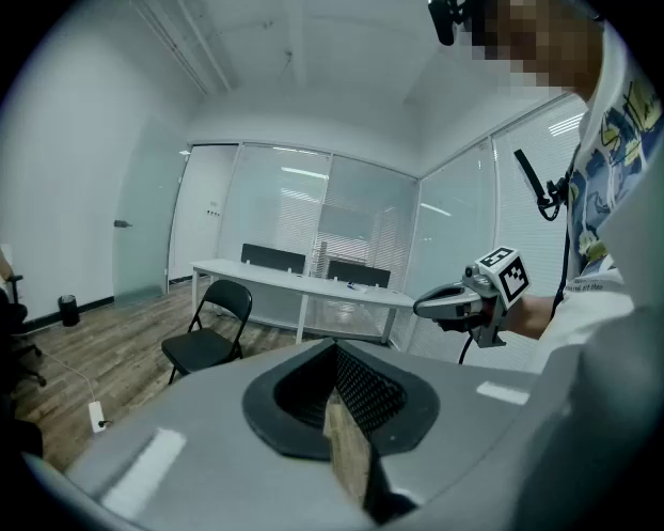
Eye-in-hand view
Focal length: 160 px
Find which of the chair at (211, 334) and point (269, 252) lies farther from the camera.
Point (269, 252) lies farther out.

If I'm looking through this camera, how far away is point (398, 251)?
Approximately 206 centimeters.

Find the distance between point (419, 327) and the camera.
Somewhere near 153 centimeters.

